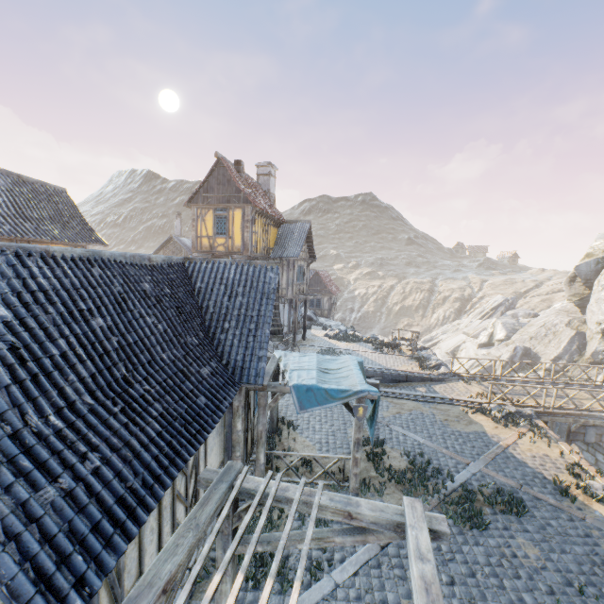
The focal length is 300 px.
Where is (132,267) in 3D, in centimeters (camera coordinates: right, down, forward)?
(-377, -77, 671)

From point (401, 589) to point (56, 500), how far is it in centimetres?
670

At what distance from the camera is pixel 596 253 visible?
32812mm

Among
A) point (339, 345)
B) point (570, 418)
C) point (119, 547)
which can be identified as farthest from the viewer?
point (339, 345)

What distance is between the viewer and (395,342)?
77.0 feet

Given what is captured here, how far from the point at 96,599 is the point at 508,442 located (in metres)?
13.4

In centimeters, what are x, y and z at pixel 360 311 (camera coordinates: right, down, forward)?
(1289, 220, 6706)

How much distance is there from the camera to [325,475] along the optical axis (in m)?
9.27

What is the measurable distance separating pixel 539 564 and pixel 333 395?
18.8ft

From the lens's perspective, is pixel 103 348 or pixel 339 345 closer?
pixel 103 348

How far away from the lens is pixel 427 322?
60719 millimetres

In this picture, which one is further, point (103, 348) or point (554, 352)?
point (554, 352)

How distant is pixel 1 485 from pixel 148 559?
2.94 meters

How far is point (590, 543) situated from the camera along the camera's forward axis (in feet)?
24.2

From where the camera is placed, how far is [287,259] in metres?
22.8

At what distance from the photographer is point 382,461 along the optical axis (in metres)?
9.78

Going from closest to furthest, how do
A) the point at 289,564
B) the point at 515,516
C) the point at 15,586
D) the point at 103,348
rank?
the point at 15,586, the point at 103,348, the point at 289,564, the point at 515,516

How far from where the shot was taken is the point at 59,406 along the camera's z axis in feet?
11.4

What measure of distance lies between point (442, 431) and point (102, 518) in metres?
12.4

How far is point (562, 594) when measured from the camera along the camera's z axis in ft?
20.2

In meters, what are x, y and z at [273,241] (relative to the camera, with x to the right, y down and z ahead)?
(-2.23, -4.71, 23.36)

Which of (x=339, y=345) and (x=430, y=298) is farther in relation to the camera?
(x=430, y=298)

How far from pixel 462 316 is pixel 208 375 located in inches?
2468
